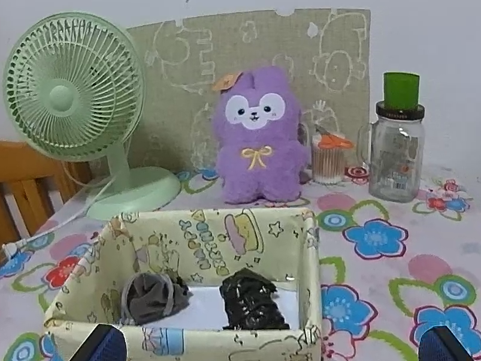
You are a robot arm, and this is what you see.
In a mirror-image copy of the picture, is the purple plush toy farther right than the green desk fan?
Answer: no
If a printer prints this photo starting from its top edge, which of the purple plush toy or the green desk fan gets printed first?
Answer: the green desk fan
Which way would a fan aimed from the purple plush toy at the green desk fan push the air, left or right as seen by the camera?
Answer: left
